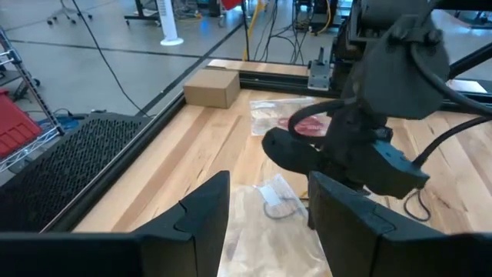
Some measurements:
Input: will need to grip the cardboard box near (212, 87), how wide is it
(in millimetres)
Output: roughly 136 mm
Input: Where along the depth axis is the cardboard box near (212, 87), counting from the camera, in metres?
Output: About 0.568 m.
